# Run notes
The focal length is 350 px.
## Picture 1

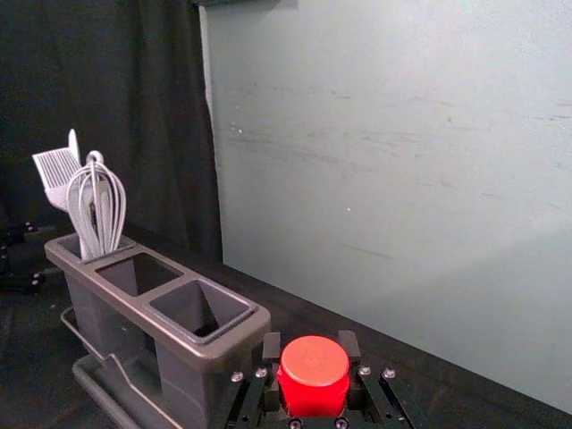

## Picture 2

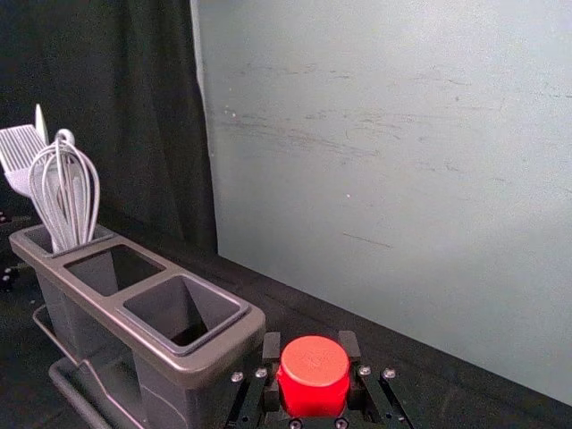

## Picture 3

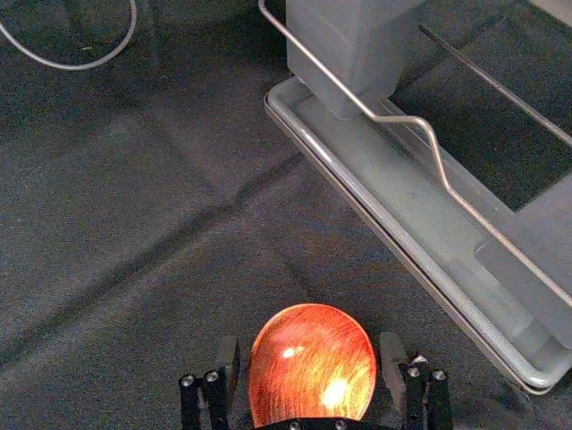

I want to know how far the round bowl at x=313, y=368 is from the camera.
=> The camera is 17.8 centimeters from the round bowl at x=313, y=368.
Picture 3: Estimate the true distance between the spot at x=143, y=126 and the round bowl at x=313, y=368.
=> ~19.6 centimeters
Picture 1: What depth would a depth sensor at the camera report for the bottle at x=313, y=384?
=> Depth: 12.6 centimeters.
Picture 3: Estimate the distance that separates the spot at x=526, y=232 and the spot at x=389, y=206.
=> Looks like 8.0 centimeters.
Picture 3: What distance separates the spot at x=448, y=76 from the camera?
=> Roughly 28.2 centimeters.
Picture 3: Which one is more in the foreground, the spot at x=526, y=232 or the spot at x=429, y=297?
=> That would be the spot at x=526, y=232.
